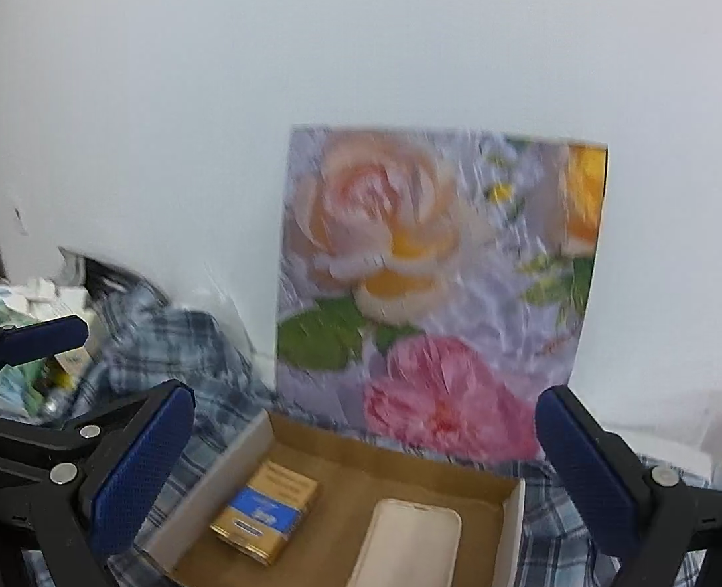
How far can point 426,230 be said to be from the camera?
345 millimetres

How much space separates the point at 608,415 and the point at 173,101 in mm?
645

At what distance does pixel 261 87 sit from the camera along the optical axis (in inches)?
15.36

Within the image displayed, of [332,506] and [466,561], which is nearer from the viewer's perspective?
[466,561]

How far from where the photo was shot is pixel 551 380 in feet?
1.05

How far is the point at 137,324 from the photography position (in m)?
0.44

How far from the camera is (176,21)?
396 millimetres

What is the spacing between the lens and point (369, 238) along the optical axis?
368 mm

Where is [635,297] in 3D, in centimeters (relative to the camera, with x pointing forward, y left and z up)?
(32.7, -26.2, -0.7)

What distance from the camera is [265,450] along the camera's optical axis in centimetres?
36.2

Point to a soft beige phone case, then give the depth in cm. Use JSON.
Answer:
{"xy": [399, 582], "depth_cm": 24.8}

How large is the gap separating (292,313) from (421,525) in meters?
0.24

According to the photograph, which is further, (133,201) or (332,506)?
(133,201)

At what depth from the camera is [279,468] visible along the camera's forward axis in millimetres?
327

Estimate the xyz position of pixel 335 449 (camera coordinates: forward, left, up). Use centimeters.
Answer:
(34.7, 2.3, -13.9)

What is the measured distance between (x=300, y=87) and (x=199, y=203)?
203 mm

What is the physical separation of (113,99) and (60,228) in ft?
1.11

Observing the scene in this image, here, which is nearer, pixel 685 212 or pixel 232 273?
pixel 685 212

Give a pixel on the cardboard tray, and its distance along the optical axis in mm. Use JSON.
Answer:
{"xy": [508, 529], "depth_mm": 267}
